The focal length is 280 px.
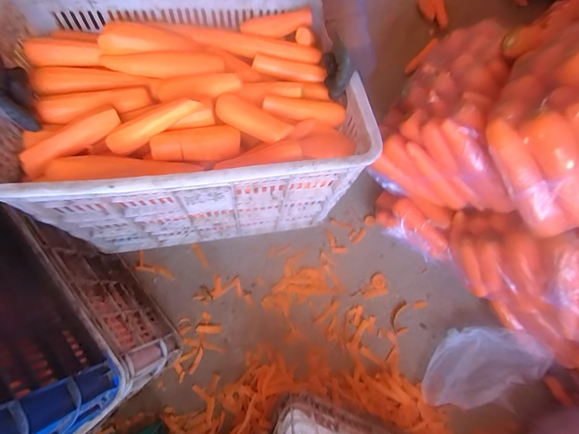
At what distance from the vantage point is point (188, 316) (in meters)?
0.713

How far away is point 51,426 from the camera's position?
1.073 ft

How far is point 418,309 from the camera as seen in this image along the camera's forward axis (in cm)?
74.2

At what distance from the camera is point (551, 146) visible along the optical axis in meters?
0.359

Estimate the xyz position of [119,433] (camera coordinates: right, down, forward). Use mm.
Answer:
(-396, 505, 647)

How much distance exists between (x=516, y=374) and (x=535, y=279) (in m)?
0.395

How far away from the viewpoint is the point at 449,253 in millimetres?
631

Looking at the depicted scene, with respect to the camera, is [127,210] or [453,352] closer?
[127,210]

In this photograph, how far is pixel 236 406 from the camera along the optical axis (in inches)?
26.48

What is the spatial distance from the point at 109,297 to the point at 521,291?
80.1cm

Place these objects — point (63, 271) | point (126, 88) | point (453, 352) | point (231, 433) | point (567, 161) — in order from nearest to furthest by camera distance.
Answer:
point (567, 161)
point (126, 88)
point (63, 271)
point (231, 433)
point (453, 352)

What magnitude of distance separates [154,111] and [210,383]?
2.064ft

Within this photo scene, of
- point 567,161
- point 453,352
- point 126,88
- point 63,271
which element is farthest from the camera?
point 453,352

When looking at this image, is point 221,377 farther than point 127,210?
Yes

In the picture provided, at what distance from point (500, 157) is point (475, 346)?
54.0 cm

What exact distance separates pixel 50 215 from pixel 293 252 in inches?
20.55

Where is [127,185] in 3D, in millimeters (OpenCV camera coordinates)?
(-194, -38, 332)

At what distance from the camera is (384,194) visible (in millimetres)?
712

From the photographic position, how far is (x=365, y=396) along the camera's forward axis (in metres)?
0.677

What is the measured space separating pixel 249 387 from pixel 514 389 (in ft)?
2.236

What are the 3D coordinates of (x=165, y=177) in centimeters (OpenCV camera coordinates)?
(-15.0, -4.8, 33.8)

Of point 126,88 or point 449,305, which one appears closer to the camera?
point 126,88

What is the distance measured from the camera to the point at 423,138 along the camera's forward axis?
47.0 centimetres
